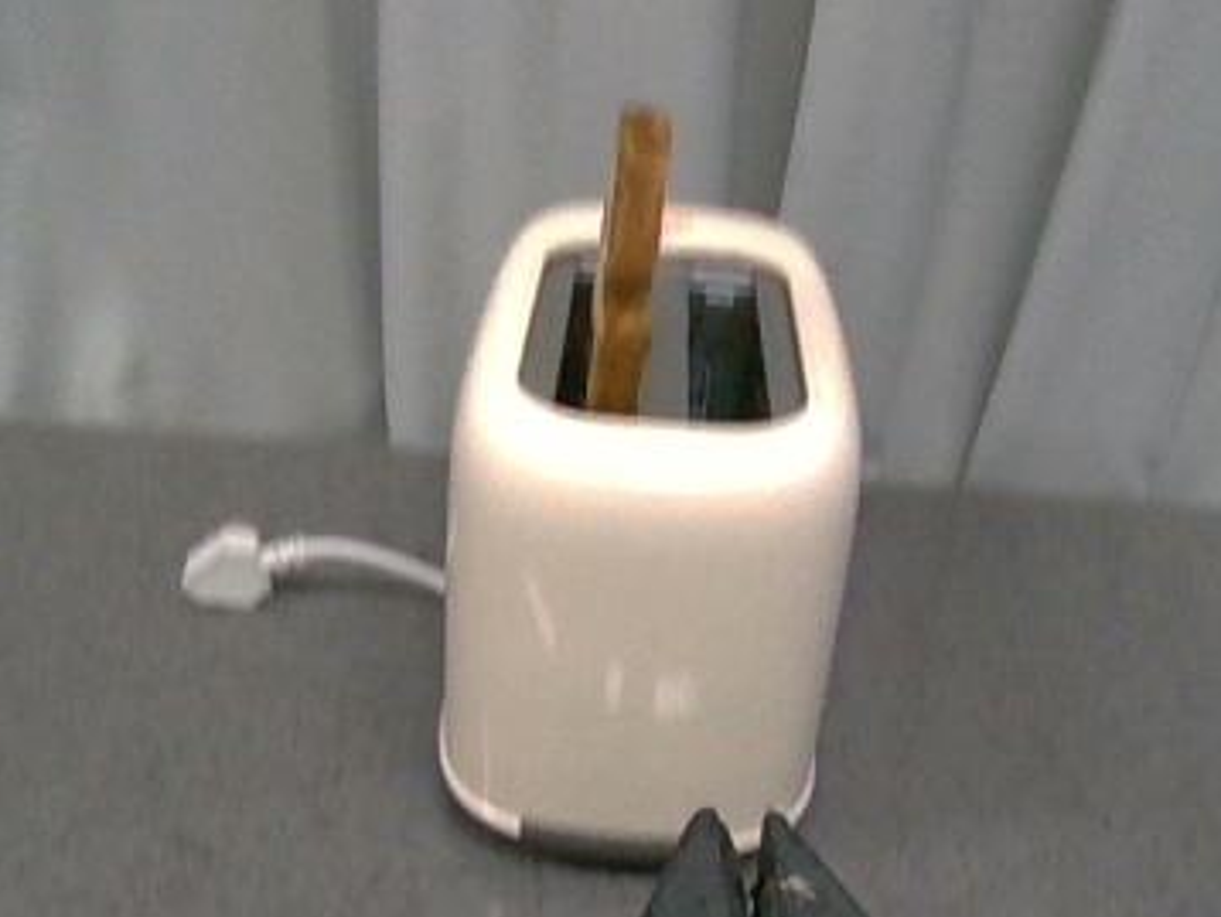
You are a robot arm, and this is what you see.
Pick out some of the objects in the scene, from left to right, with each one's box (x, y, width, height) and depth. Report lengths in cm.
white power plug: [181, 522, 266, 88], 58.6 cm
white toaster: [440, 205, 419, 651], 41.0 cm
brown wooden stick: [587, 106, 85, 310], 38.3 cm

